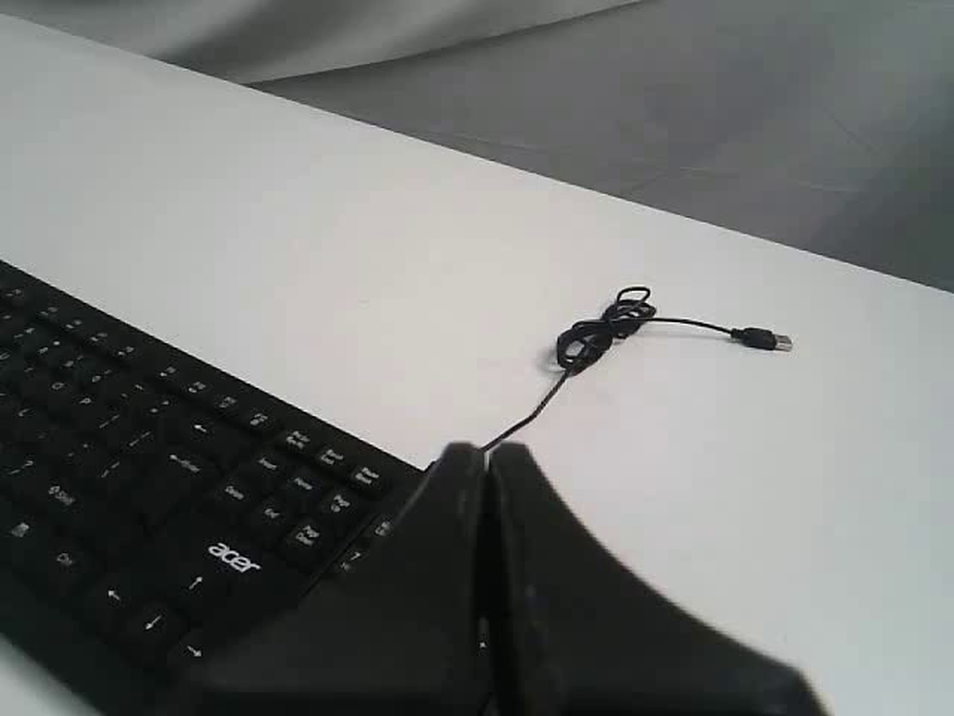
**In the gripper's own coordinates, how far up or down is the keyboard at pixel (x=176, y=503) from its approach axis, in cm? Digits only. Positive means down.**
9.6

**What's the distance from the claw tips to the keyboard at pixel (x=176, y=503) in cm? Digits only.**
21.8

